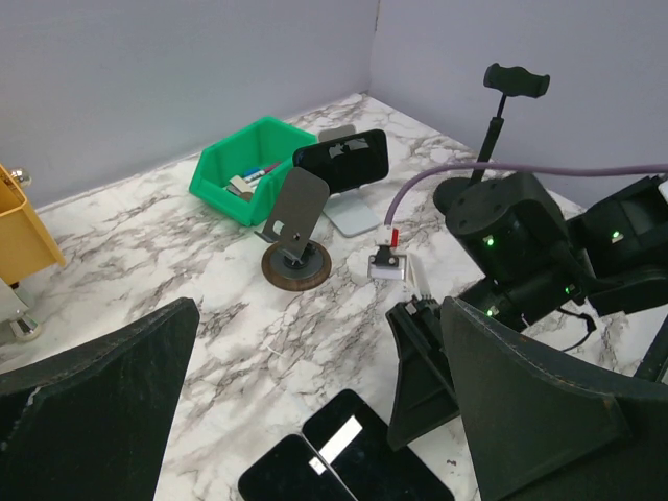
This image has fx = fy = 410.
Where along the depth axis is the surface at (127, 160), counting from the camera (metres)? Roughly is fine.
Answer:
approximately 0.66 m
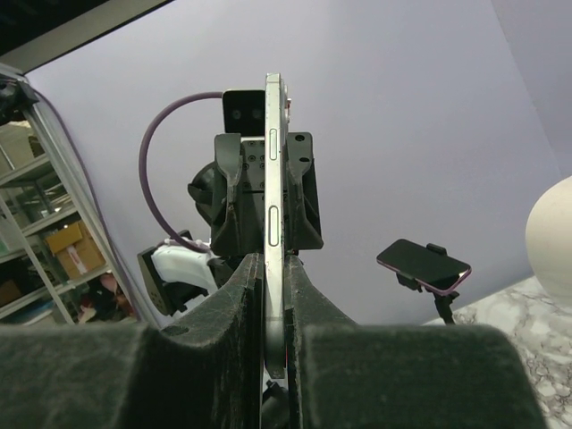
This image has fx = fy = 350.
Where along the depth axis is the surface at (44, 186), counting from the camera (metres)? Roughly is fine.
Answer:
approximately 2.47 m
